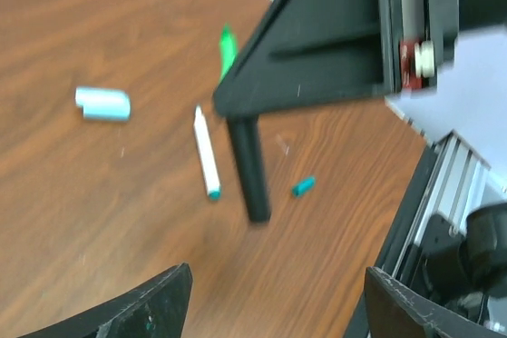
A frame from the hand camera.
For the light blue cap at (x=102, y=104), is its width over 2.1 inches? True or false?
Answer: false
